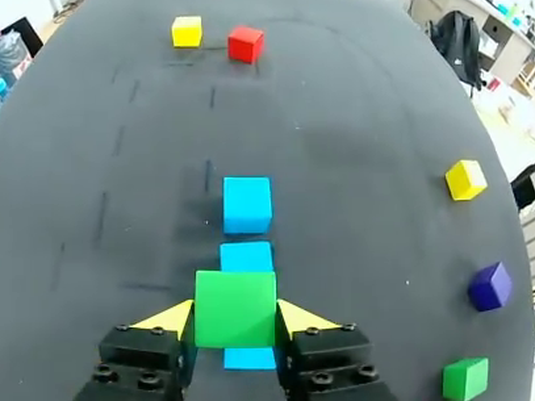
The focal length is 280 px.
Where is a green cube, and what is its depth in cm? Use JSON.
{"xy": [235, 301], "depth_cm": 9.9}
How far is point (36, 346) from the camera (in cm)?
15.1
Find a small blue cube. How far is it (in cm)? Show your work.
Location: (246, 196)
Opposite edges: (247, 178), (247, 233)
Size in the image = 233 - 178 = 55 px
Actual size ≈ 3.8 cm
Depth = focal length * actual size / size in the image = 280 * 3.8 / 55 = 19.3 cm
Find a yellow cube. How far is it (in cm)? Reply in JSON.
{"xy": [465, 179], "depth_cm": 19.4}
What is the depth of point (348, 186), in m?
0.22
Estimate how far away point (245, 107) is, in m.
0.25
